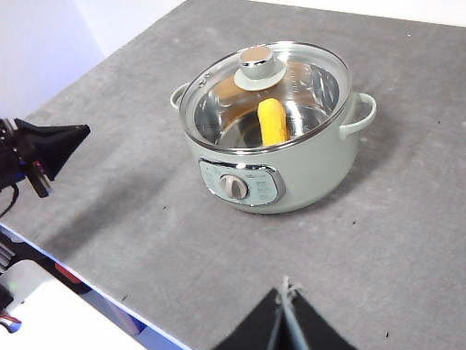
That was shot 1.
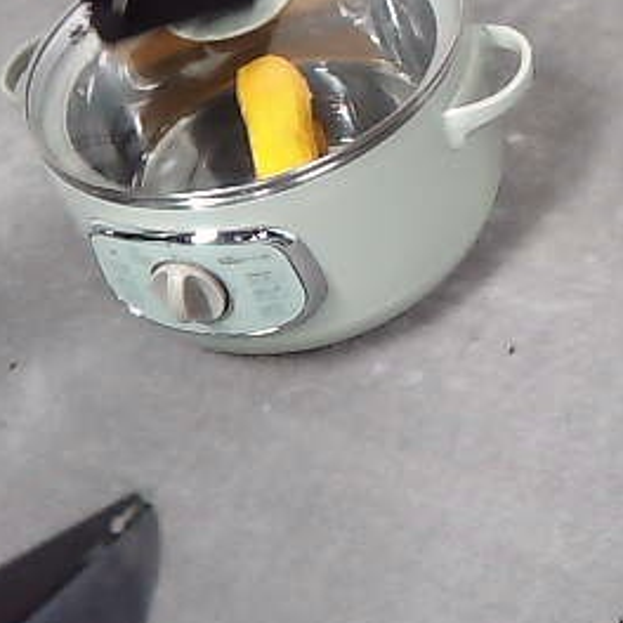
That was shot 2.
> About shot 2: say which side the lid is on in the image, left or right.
left
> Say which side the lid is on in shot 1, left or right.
right
